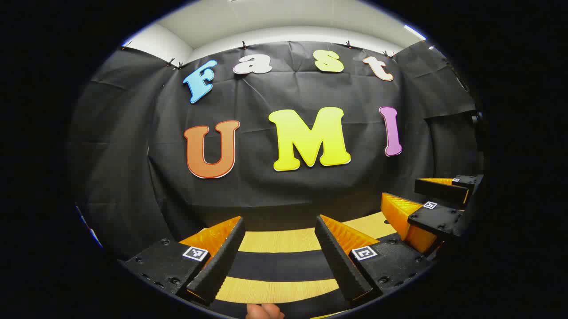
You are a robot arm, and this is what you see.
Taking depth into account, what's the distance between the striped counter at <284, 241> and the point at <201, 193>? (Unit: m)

0.464 m.

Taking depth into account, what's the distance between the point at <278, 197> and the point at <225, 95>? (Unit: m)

0.648 m.

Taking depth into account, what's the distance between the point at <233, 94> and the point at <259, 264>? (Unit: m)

0.841 m.

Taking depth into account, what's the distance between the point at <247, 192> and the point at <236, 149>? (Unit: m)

0.228 m.

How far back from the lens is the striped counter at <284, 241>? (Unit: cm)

49.7 cm.

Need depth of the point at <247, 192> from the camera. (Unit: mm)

607 mm.

